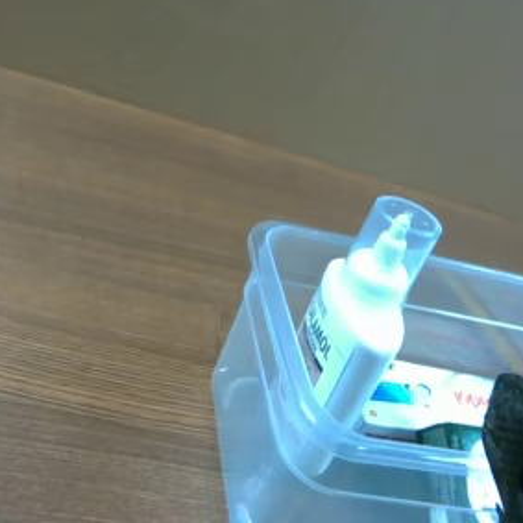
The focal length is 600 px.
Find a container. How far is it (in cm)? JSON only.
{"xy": [498, 322], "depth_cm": 35.4}
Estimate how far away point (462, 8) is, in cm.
57.0
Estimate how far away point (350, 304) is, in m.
0.253
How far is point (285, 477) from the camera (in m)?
0.227
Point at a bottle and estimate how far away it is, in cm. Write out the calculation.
Pixel: (353, 320)
Endpoints: (320, 286), (403, 325)
Span in pixels = sqrt((403 - 320)^2 + (325 - 286)^2) = 92 px
Actual span: about 3.9 cm
Depth = focal length * actual span / span in pixels = 600 * 3.9 / 92 = 25.4 cm
